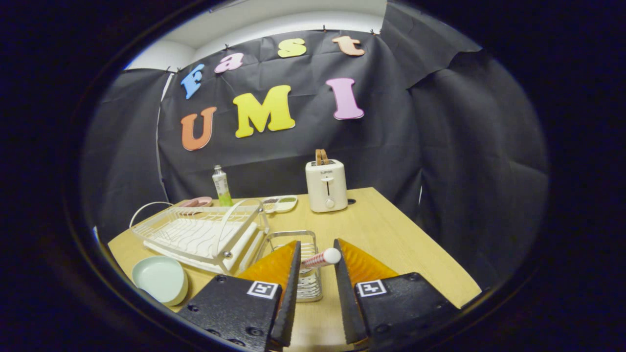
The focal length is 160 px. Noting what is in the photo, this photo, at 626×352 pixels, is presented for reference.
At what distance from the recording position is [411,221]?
0.354 m

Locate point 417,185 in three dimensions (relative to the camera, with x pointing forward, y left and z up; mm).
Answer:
(784, -580, -39)

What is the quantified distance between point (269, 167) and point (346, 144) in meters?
0.420

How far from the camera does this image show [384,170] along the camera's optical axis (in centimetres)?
78.5

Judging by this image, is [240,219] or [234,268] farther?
[240,219]

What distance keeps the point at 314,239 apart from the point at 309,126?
0.631m

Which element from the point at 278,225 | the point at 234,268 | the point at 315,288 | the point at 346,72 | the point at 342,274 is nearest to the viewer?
the point at 342,274

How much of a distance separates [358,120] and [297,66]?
0.527 metres

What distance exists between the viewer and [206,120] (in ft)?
2.430

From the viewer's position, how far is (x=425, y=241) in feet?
0.833

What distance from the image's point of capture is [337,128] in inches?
29.79

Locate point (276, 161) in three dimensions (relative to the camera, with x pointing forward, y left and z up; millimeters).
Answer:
(793, 215, 110)

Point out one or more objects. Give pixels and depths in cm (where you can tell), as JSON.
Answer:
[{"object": "plate", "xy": [160, 279]}, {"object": "rack", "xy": [195, 234], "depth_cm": 34.1}, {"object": "table", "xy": [391, 234], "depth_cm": 31.6}, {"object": "basket", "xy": [308, 274], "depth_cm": 22.0}, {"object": "spoon", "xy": [321, 258]}]

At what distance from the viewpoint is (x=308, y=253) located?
28.9 cm

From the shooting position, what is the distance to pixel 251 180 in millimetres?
811

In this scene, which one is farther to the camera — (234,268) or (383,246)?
(383,246)

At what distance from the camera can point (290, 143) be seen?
77.6cm

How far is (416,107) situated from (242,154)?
39.74 inches
